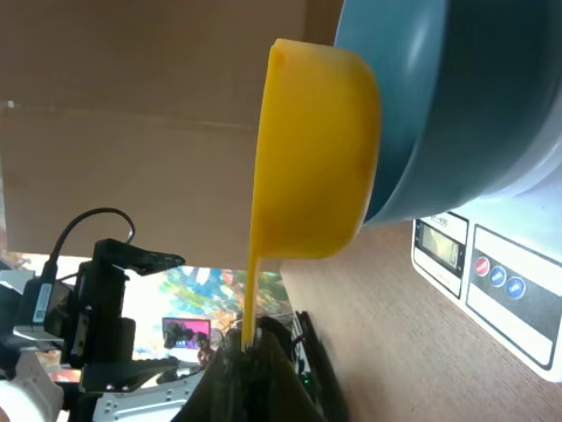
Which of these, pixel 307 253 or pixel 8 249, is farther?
pixel 8 249

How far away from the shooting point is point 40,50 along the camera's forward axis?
0.870m

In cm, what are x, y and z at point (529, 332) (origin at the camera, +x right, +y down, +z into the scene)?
(12.8, 6.3, 20.4)

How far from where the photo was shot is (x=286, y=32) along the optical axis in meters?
0.939

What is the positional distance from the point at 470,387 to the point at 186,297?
2732 millimetres

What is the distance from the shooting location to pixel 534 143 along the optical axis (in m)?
0.175

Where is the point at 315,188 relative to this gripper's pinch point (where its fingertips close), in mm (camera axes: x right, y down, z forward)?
(15, -41, 5)

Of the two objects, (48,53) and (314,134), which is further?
(48,53)

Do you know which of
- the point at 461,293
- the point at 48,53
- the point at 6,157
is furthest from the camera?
the point at 6,157

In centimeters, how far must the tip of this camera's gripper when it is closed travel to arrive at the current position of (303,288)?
69.4

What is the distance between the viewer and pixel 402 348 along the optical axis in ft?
1.202

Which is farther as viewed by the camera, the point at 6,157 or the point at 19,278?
the point at 6,157

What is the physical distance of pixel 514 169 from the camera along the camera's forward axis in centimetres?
18.5

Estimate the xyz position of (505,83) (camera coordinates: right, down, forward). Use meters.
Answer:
(0.085, -0.048, 0.150)

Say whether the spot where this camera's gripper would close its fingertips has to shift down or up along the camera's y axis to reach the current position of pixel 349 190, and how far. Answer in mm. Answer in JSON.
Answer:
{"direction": "up", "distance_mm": 40}

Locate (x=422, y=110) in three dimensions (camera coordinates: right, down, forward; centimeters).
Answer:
(5.4, -3.8, 14.9)

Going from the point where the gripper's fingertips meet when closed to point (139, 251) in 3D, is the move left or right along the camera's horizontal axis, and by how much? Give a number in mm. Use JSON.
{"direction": "left", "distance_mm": 132}

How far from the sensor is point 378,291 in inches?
16.82

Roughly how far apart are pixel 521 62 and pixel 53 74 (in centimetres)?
102.4

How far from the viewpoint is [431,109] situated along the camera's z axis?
5.65 inches

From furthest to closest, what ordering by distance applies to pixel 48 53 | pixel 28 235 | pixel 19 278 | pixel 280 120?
pixel 28 235 > pixel 48 53 > pixel 19 278 > pixel 280 120

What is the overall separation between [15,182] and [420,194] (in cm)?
110.6

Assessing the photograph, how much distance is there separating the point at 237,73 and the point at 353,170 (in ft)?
3.029

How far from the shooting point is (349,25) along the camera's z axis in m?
0.261

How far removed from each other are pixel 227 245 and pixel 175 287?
186.4 cm

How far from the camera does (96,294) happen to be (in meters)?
0.351

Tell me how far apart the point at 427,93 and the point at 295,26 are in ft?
2.934
